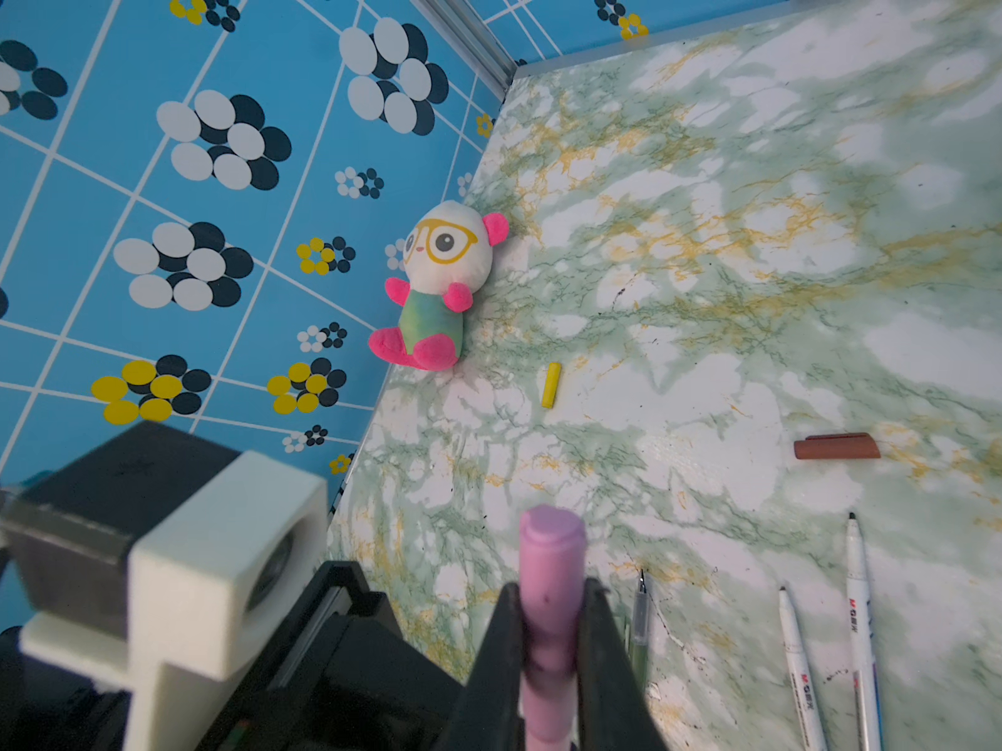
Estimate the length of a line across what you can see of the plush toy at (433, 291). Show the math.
Actual size: about 18.7 cm
Edge pixels: (405, 365), (466, 207)
Size in the image = sqrt((466 - 405)^2 + (365 - 207)^2) = 169 px
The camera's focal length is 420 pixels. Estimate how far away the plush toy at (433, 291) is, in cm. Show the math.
Distance from the camera = focal length * actual size / size in the image = 420 * 18.7 / 169 = 46.5 cm
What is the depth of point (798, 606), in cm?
24.7
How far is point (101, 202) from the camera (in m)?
0.417
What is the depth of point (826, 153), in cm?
30.5
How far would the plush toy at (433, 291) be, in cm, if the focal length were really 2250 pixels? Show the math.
Distance from the camera = focal length * actual size / size in the image = 2250 * 18.7 / 169 = 249.0 cm
